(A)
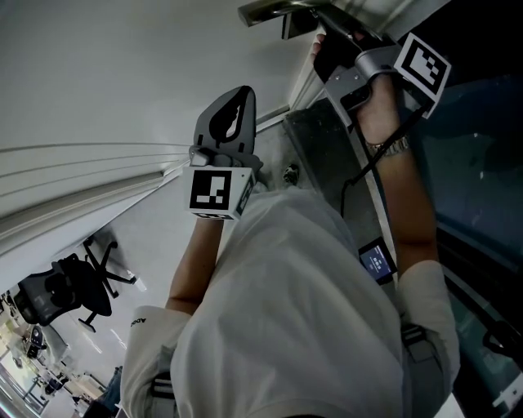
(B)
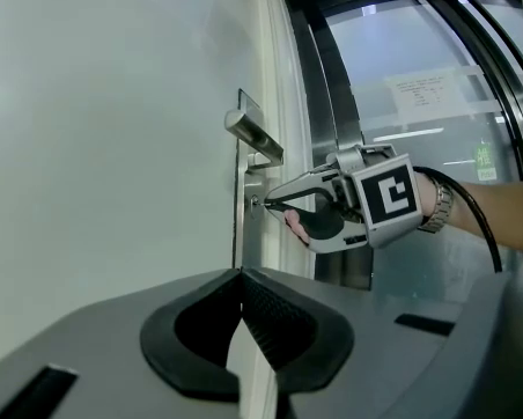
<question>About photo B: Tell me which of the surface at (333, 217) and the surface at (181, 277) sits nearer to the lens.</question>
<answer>the surface at (181, 277)</answer>
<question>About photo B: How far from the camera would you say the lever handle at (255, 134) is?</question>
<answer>0.175 m</answer>
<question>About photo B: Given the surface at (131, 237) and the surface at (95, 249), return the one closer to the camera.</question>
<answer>the surface at (95, 249)</answer>
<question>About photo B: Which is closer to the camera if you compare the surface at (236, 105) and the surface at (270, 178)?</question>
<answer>the surface at (236, 105)</answer>
